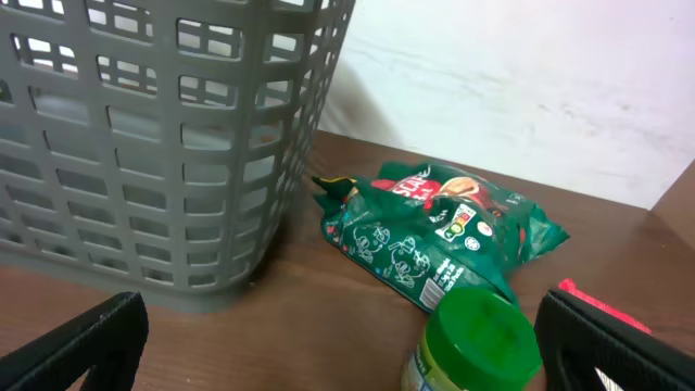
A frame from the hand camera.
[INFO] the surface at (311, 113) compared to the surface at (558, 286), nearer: the surface at (311, 113)
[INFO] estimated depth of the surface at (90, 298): 262 millimetres
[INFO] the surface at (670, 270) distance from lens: 481 millimetres
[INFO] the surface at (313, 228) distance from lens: 391 millimetres
